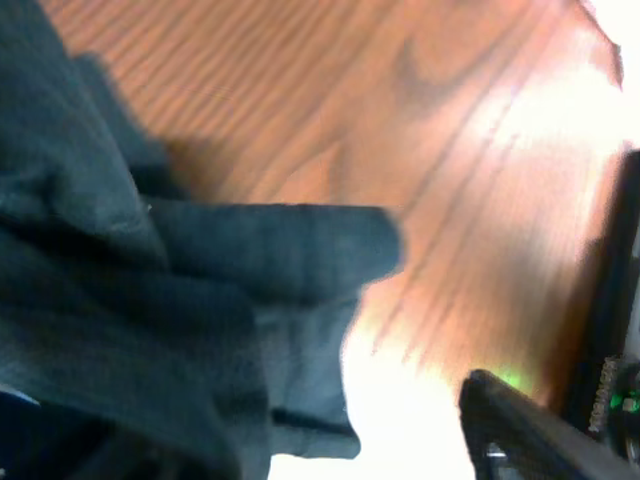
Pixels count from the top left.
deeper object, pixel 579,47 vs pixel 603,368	pixel 579,47
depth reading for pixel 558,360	264 mm
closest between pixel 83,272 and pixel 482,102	pixel 83,272
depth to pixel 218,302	136 mm
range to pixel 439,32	242 mm
